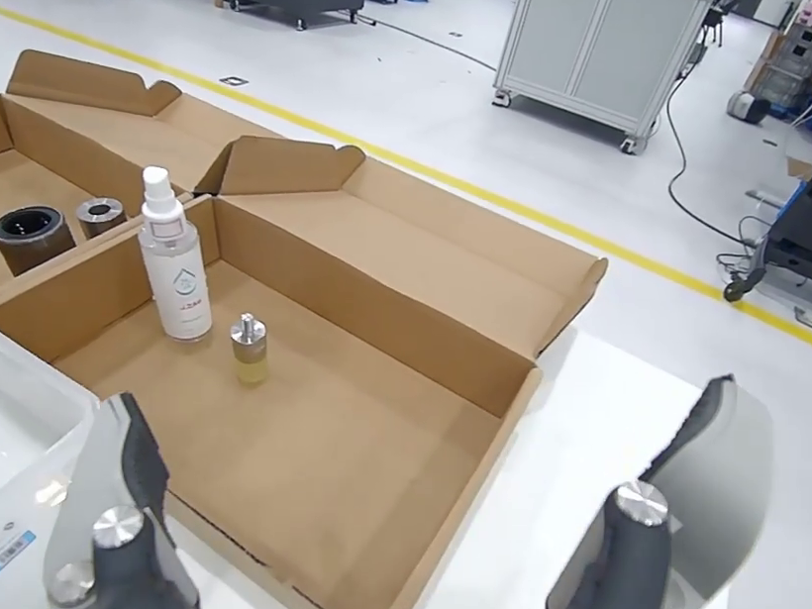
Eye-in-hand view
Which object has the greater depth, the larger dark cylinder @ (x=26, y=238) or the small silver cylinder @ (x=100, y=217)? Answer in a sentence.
I'd go with the small silver cylinder.
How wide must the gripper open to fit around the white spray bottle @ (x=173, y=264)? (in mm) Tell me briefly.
40 mm or so.
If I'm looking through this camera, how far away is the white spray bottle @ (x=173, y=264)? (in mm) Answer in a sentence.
I'd estimate 341 mm.
